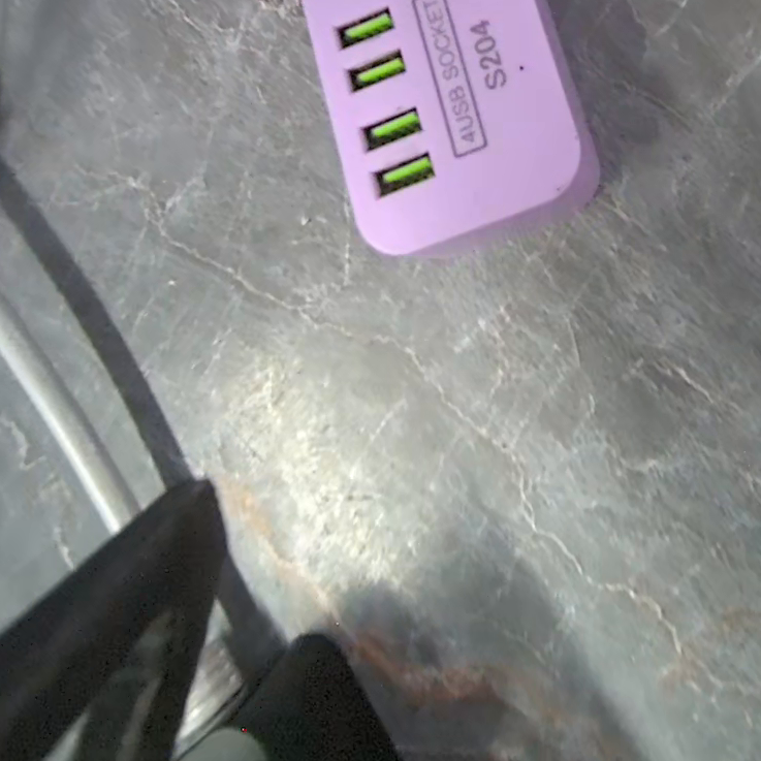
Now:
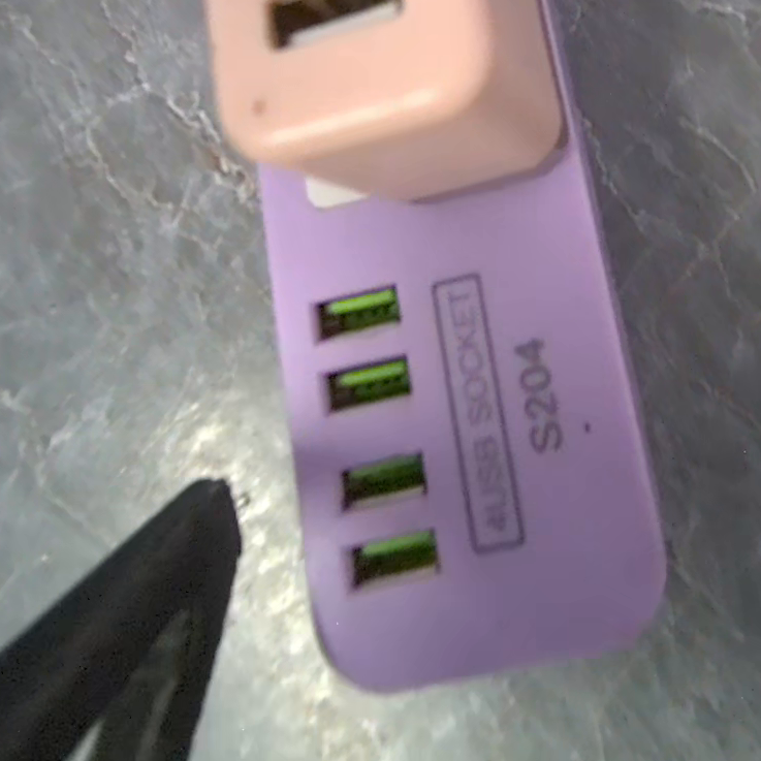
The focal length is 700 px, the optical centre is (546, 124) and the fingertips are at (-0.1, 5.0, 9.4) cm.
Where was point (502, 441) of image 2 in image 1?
[467, 87]
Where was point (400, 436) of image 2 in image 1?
[401, 99]
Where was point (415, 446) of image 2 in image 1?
[411, 104]
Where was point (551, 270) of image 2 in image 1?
out of view
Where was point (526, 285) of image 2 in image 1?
out of view
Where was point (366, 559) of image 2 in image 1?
[387, 182]
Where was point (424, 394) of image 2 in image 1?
[414, 70]
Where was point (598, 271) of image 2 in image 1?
out of view
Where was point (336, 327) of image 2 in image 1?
[352, 41]
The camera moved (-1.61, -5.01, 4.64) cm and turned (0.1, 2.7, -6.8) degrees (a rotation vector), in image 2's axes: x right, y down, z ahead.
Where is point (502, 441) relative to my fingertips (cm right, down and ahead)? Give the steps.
In image 1: (467, 87)
Lens distortion: small
Corrected for the turn = (467, 87) rotated by (-0.1, -2.7, 6.8) degrees = (438, 77)
Disparity in y = 77 - 441 = -364 px
Pixels from centre = 77 - 124 = -47 px
Depth = (focal length × move down - pixels from centre × move ahead) / disparity = (700 × (-5.01) - (-47) × 4.64) / (-364) = (-3507 - (-218.08)) / (-364) = -3288.92 / (-364) = 9.0 cm
Right of the camera ≈ -0.6 cm
Down from the camera ≈ 3.8 cm
Offset = (right, down, depth) - fingertips = (-0.6, 3.8, 9.0) - (-0.1, 5.0, 9.4) = (-0.5, -1.2, -0.4) cm
Between the fingers? maybe
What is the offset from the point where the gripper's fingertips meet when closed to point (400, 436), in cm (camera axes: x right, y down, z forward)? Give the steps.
In image 1: (401, 99)
Lens distortion: small
Corrected for the turn = (401, 99) rotated by (-0.1, -2.7, 6.8) degrees = (370, 81)
Disparity in y = 81 - 436 = -355 px
Pixels from centre = 81 - 124 = -43 px
Depth = (focal length × move down - pixels from centre × move ahead) / disparity = (700 × (-5.01) - (-43) × 4.64) / (-355) = (-3507 - (-199.52)) / (-355) = -3307.48 / (-355) = 9.3 cm
Right of the camera ≈ -2.0 cm
Down from the camera ≈ 3.9 cm
Offset = (right, down, depth) - fingertips = (-2.0, 3.9, 9.3) - (-0.1, 5.0, 9.4) = (-1.9, -1.1, -0.1) cm
Between the fingers? maybe
